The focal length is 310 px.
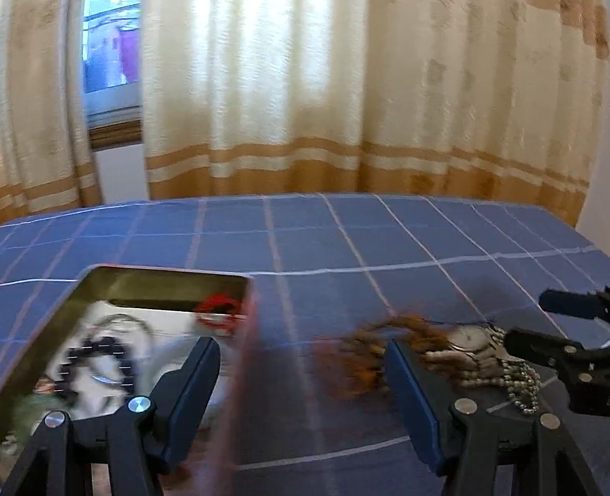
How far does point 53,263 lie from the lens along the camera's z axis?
0.279 meters

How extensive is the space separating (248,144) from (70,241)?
1.586ft

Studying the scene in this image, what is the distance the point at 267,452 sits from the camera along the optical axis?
14.7 cm

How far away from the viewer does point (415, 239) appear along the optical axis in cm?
37.5

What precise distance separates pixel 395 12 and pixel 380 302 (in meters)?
0.762

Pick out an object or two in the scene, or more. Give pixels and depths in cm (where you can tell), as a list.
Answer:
- wristwatch (470, 336): 20.2 cm
- red knot charm (217, 310): 22.0 cm
- dark bead bracelet (98, 364)
- pink tin box (242, 369)
- green bangle (24, 412)

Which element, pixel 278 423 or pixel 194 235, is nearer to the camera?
pixel 278 423

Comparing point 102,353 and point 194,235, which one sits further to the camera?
point 194,235

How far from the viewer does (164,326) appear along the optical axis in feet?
0.726

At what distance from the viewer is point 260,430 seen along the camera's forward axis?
159 millimetres

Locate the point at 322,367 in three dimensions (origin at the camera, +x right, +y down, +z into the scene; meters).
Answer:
(0.013, 0.082, 0.204)

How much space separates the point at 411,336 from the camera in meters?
0.210

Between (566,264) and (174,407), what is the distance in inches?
20.42

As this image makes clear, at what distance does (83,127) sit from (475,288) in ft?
2.900

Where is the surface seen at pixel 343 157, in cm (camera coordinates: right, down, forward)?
(10.1, -23.7, 78.3)

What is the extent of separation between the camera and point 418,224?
0.416 metres

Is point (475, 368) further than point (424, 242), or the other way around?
point (424, 242)

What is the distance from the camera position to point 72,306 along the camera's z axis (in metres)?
0.188
